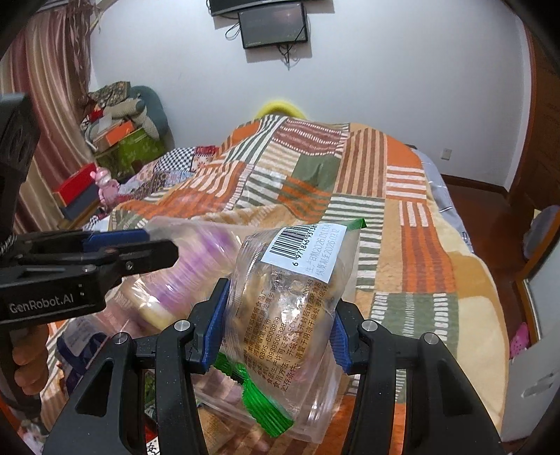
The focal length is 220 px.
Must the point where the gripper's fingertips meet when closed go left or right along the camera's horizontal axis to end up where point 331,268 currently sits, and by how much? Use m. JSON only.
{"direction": "right", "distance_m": 0.025}

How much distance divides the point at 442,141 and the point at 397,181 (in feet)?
4.265

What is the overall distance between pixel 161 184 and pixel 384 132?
55.49 inches

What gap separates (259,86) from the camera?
46.82 inches

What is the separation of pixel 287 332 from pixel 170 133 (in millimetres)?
1885

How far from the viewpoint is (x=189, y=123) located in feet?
4.724

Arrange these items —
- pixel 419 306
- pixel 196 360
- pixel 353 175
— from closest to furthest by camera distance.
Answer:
pixel 196 360 < pixel 419 306 < pixel 353 175

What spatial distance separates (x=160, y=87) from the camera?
4.051 feet

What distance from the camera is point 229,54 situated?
1.037m

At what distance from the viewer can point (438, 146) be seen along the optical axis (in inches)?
45.77

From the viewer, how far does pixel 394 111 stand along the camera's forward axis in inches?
43.74

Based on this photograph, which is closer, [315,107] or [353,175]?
[353,175]

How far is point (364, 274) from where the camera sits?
0.248 metres

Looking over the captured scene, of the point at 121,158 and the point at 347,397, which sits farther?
the point at 121,158

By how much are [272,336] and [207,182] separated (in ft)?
1.506

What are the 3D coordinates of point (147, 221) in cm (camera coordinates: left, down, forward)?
(21.5, -1.9, 32.3)

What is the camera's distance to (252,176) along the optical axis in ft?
1.537

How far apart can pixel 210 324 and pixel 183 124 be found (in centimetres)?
177.2

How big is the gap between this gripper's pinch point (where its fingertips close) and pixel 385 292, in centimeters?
15.0

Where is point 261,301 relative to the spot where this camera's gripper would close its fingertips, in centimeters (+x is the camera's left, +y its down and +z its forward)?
(0.6, -0.7, -3.9)

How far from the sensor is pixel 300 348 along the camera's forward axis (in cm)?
8.1

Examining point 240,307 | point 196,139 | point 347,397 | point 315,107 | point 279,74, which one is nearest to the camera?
point 240,307

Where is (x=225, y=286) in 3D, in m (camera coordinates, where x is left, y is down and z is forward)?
(0.025, 0.028, 0.106)

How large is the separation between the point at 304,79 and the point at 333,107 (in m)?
0.264

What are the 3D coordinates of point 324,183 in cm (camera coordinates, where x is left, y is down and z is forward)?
(-12.0, -11.6, 49.7)

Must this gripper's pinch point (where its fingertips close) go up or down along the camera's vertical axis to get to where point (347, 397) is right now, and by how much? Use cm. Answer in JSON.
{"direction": "down", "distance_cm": 10.5}

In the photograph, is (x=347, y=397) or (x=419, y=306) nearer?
(x=347, y=397)
